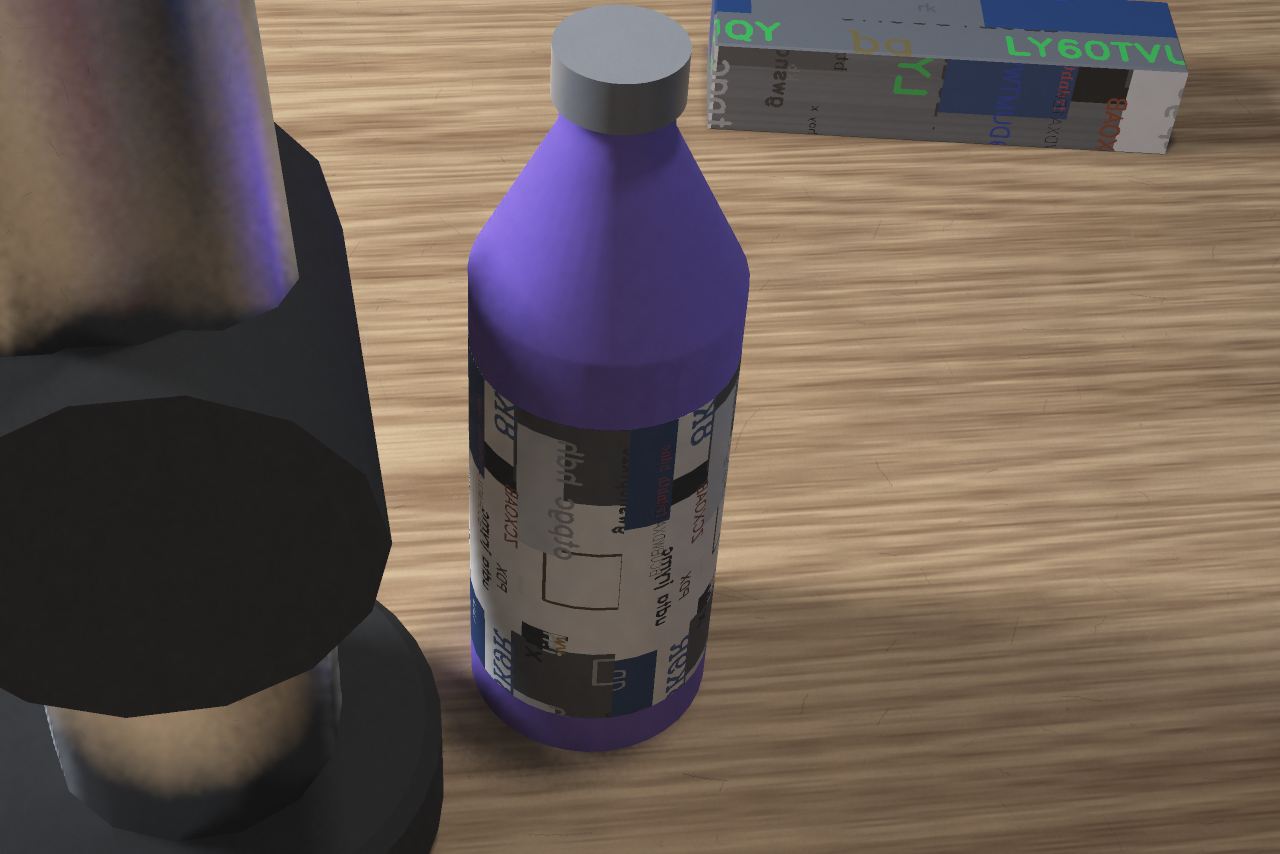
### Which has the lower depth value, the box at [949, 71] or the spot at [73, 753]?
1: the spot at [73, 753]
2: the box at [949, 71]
1: the spot at [73, 753]

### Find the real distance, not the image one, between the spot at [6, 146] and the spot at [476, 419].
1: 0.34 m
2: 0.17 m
2: 0.17 m

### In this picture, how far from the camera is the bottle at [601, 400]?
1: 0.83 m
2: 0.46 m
2: 0.46 m

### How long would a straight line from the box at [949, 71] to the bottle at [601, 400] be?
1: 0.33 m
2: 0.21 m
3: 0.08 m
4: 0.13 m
1: 0.33 m

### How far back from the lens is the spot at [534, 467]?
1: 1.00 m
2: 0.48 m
2: 0.48 m

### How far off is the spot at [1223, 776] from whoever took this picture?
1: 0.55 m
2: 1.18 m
1: 0.55 m

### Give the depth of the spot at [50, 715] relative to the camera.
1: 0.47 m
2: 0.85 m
1: 0.47 m

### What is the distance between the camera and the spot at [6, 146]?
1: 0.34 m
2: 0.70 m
1: 0.34 m

